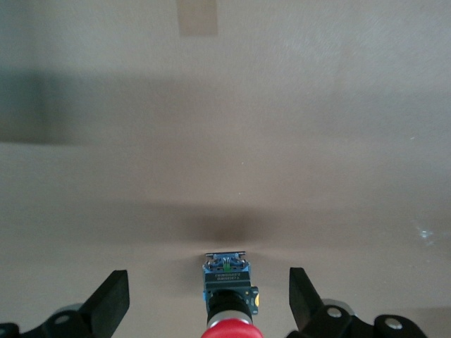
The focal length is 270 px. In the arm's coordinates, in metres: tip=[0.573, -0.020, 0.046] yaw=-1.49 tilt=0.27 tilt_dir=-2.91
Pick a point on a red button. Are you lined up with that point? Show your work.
Red button: pixel (227, 286)
Going straight down, the gripper lands at: (211, 226)
Offset right in the picture ≈ 0.011 m
Offset up in the picture ≈ -0.026 m
Picture right, in the arm's axes = (cos(yaw), sin(yaw)) = (cos(-1.49), sin(-1.49)) = (0.081, -0.997)
Picture up, in the arm's axes = (-sin(yaw), cos(yaw)) = (0.997, 0.081)
Move = offset right × picture right + offset up × picture up = 0.011 × (0.081, -0.997) + (-0.026) × (0.997, 0.081) = (-0.025, -0.013) m
New position = tip + move = (0.573, -0.020) + (-0.025, -0.013) = (0.548, -0.033) m
Length of the move = √((-0.025)² + (-0.013)²) = 0.028 m
Lined up (within 0.02 m)? 0.028 ≥ 0.02, so no
